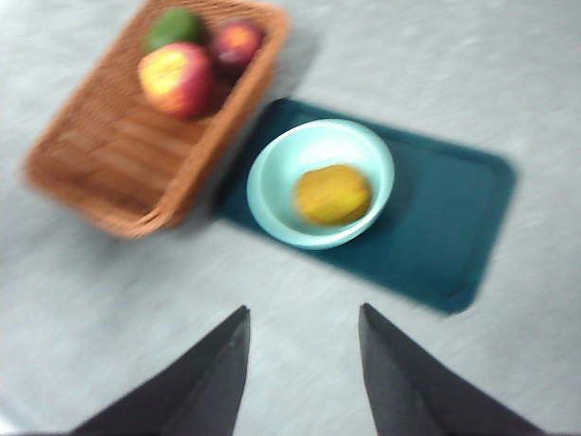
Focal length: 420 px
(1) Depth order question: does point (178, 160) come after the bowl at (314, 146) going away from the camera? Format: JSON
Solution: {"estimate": true}
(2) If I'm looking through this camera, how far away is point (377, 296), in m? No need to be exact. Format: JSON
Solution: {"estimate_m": 0.37}
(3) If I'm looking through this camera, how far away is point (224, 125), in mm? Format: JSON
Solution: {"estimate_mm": 408}
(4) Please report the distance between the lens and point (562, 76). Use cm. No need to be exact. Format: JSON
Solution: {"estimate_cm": 42}
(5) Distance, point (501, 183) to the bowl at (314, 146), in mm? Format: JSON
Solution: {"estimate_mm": 174}
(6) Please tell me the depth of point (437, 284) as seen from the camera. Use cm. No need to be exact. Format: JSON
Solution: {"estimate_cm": 36}
